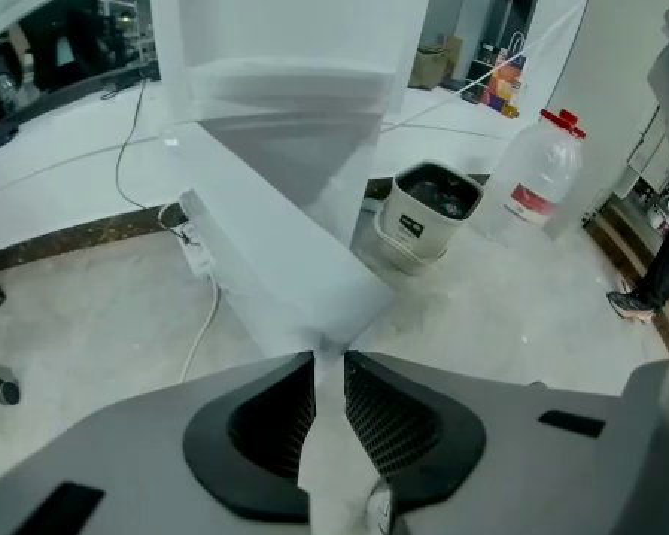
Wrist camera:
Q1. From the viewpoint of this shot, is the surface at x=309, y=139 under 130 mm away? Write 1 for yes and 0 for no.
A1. 0

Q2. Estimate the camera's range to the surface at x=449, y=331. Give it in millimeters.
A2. approximately 528 mm

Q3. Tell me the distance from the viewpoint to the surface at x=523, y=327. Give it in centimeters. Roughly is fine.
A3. approximately 56 cm

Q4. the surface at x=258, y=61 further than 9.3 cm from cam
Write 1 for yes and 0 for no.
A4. 1

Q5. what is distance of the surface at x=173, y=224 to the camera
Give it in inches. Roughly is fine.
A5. approximately 22 in

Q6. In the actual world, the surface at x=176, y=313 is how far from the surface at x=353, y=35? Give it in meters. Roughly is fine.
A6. approximately 0.61 m

